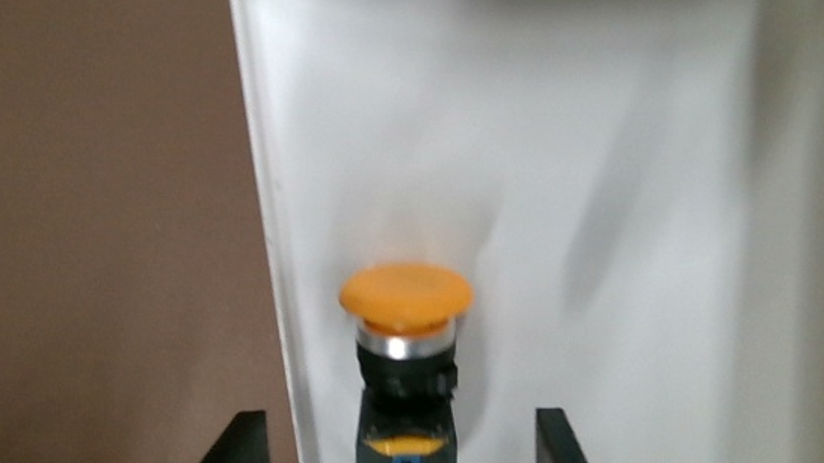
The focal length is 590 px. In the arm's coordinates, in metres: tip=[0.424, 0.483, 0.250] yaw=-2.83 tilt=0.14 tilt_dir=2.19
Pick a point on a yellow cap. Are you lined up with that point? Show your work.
Yellow cap: at (408, 299)
Spot straight below the gripper: (401, 403)
Gap right in the image ≈ 0.003 m
Gap up in the image ≈ 0.031 m
Image right, in the arm's axes = (cos(yaw), sin(yaw)) = (cos(-2.83), sin(-2.83)) = (-0.952, -0.307)
Image up, in the arm's axes = (-sin(yaw), cos(yaw)) = (0.307, -0.952)
Move = gap right × image right + gap up × image up = 0.003 × (-0.952, -0.307) + 0.031 × (0.307, -0.952) = (0.007, -0.030) m
New position = tip + move = (0.424, 0.483) + (0.007, -0.030) = (0.431, 0.453) m
Length of the move = √(0.007² + (-0.030)²) = 0.031 m
Lined up (within 0.02 m)? 0.031 ≥ 0.02, so no
